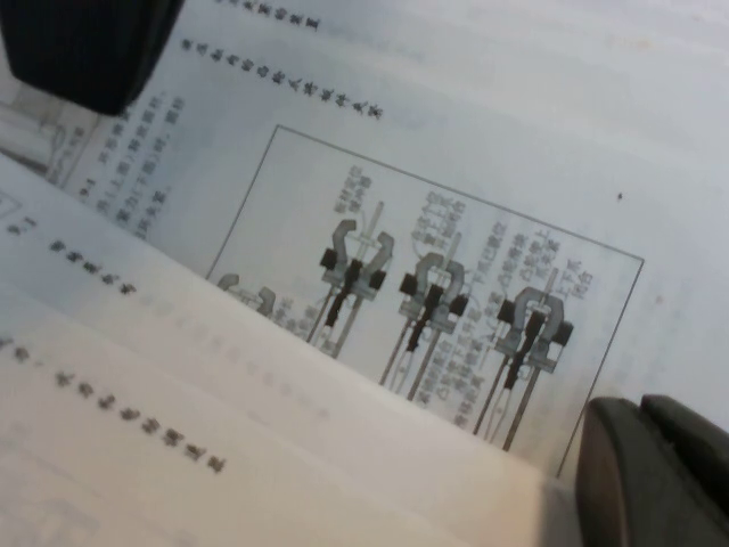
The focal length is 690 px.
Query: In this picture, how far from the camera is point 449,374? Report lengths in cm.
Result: 13.6
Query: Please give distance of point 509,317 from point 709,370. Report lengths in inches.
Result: 1.5
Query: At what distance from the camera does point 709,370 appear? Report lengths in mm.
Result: 128
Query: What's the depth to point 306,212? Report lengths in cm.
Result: 14.7
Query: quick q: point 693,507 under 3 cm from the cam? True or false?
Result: False
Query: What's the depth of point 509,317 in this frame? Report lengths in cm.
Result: 13.6
